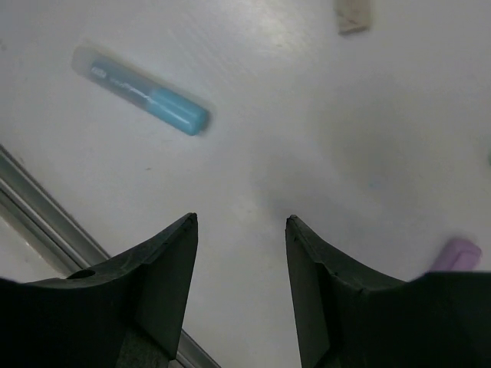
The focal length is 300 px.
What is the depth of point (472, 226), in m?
0.24
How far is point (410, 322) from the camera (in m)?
0.04
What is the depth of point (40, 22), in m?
0.25
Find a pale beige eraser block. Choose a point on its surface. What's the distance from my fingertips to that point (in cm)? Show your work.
Where the fingertips would meet: at (240, 220), depth ≈ 14.9 cm
Pale beige eraser block: at (354, 15), depth ≈ 19.6 cm
Forward = object depth − fingertip depth = 19.6 − 14.9 = 4.7 cm
Right of the fingertips ≈ 7.3 cm
Down from the fingertips ≈ -12.8 cm
Straight-line distance = √(forward² + right² + down²) = √(4.7² + 7.3² + (-12.8)²) = 15.5 cm
